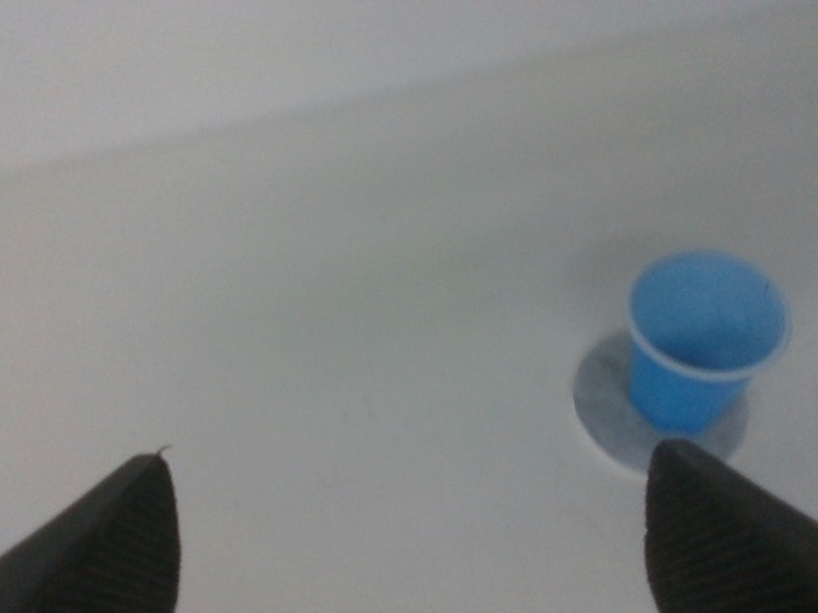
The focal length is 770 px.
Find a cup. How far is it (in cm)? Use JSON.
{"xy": [711, 326], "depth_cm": 38.4}
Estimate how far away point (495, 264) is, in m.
0.490
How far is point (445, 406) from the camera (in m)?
0.431
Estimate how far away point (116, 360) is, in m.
0.478
